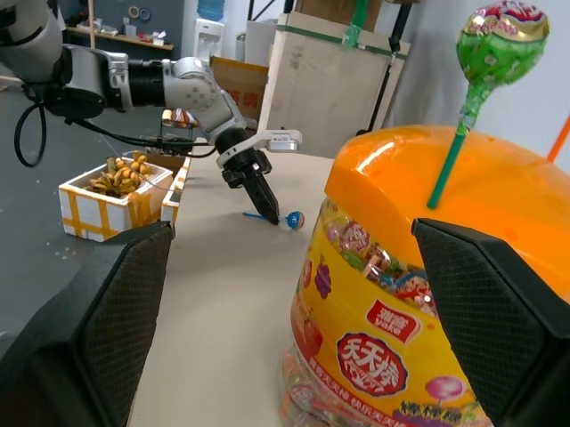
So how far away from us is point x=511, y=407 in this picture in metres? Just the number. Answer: 0.063
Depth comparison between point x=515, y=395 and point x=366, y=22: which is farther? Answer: point x=366, y=22
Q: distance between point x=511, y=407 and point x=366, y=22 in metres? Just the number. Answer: 1.188
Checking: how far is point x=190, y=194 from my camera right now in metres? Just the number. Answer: 0.538
